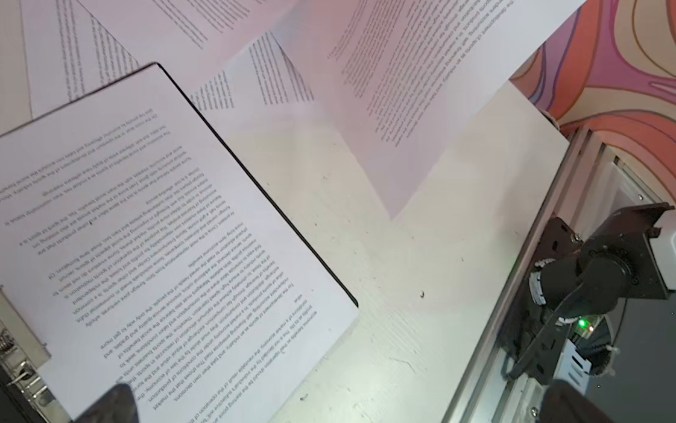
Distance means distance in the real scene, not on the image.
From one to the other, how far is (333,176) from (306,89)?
105mm

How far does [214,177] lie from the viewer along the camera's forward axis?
38.6 centimetres

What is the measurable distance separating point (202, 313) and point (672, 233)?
410 mm

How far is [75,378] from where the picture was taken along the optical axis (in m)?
0.298

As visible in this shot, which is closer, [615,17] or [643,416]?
[643,416]

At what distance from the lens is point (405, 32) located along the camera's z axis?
0.339 meters

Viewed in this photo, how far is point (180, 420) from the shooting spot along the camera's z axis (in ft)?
1.032

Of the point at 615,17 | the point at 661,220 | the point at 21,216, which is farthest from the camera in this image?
the point at 615,17

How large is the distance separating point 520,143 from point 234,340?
18.04 inches

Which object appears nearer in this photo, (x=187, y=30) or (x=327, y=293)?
(x=327, y=293)

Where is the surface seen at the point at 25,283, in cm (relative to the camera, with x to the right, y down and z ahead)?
(-23.2, 4.9, 30.3)

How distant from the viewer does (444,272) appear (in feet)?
1.490

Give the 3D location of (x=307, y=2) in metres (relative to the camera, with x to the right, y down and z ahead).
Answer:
(-0.040, -0.258, 0.514)

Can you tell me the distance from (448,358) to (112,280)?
12.54 inches

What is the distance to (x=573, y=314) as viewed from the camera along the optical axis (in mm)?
451

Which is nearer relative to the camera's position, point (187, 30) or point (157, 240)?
point (157, 240)

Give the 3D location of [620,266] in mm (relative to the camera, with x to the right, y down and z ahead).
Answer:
(262, 46, 383)

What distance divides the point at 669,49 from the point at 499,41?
0.412m

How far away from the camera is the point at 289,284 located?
37.9cm

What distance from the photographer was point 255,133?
42.1 centimetres

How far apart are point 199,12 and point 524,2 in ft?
1.118

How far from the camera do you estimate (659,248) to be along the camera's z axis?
1.203 feet

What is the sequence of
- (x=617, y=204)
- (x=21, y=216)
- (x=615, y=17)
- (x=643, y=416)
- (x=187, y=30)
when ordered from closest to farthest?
(x=21, y=216)
(x=187, y=30)
(x=643, y=416)
(x=615, y=17)
(x=617, y=204)
